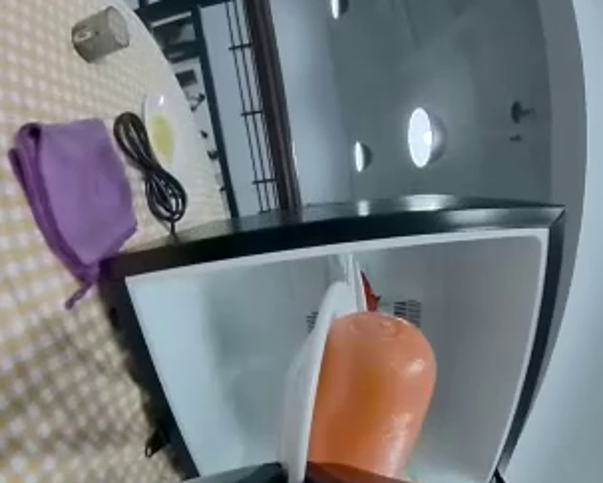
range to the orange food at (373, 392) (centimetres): 9.3
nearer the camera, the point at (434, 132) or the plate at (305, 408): plate at (305, 408)
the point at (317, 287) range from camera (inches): 17.9
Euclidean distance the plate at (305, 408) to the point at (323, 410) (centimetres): 1.3
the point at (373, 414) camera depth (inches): 3.6
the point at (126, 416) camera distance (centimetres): 24.5
